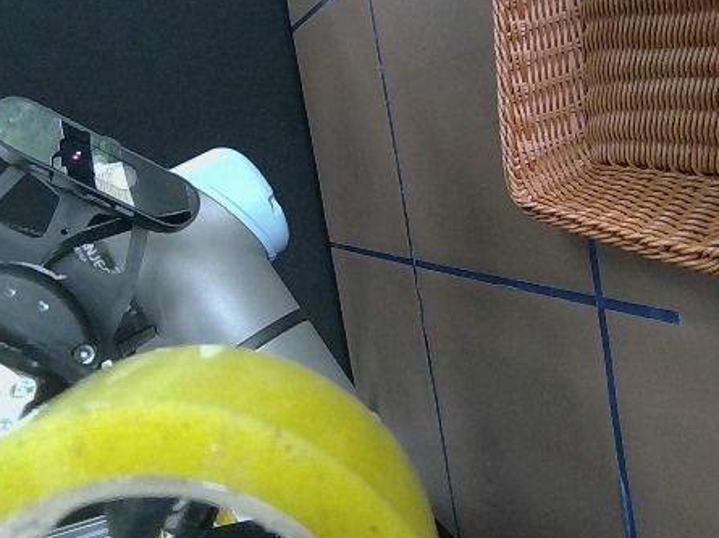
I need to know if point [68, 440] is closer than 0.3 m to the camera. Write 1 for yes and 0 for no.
1
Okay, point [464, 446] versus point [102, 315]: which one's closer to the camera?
point [102, 315]
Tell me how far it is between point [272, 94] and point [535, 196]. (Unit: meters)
0.865
